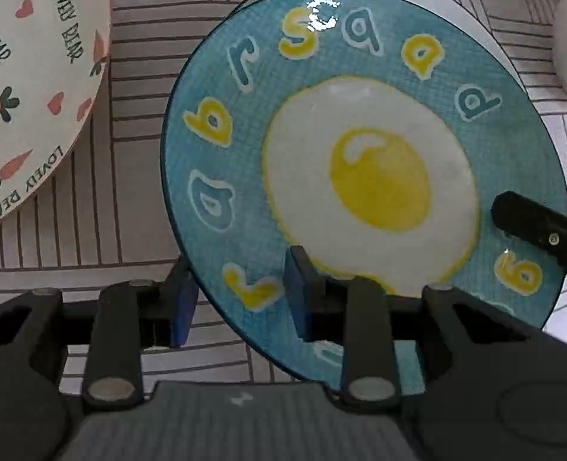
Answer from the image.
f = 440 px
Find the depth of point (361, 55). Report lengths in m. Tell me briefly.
About 0.218 m from the camera.

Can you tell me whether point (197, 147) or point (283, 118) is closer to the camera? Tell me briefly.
Point (197, 147) is closer to the camera.

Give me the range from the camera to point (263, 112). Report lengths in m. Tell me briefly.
I'd estimate 0.199 m.

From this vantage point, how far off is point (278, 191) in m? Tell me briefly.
Estimated at 0.197 m.

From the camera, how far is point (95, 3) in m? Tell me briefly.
Its depth is about 0.184 m.

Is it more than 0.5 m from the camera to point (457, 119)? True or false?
false

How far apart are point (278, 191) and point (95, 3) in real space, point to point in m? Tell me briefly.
About 0.129 m.

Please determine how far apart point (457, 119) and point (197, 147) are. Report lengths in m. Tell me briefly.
~0.141 m

